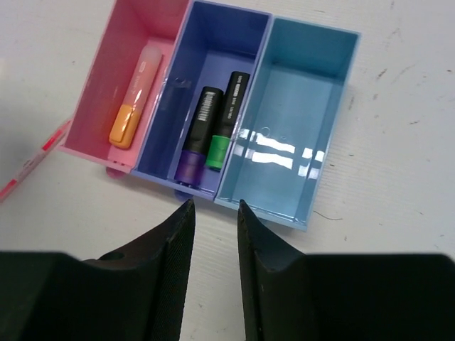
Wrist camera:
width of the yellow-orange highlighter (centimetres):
2.1
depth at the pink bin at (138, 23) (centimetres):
29.6
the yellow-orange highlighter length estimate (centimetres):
11.9
